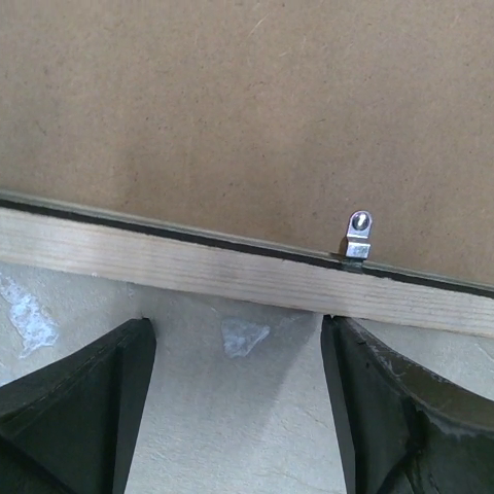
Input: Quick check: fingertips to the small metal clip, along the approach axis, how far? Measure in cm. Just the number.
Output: 2.2
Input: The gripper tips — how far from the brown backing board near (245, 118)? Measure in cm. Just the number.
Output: 6.6
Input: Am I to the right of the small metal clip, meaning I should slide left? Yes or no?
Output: no
